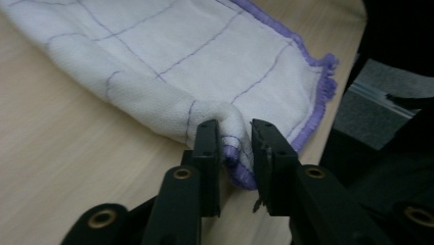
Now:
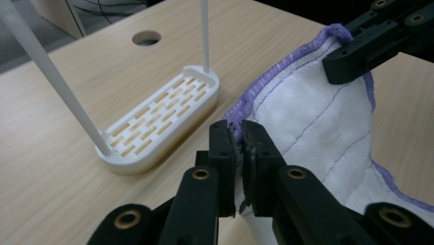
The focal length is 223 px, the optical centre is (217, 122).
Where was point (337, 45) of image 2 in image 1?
moved
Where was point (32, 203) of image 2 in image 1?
out of view
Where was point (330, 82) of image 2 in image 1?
moved
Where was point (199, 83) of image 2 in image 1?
out of view
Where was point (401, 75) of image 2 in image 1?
out of view
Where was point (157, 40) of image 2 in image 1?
out of view
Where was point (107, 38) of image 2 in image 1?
out of view
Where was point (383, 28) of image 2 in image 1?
moved
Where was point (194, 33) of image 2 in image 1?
out of view
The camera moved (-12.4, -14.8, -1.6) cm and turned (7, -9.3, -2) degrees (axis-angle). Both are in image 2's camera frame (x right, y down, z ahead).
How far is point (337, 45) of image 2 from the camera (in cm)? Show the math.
Match in image 1: it moved, so can't triangulate
Estimated depth ≈ 13.3 cm
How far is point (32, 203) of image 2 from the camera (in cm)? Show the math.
Match in image 1: out of view, so can't triangulate
Estimated depth ≈ 20.3 cm
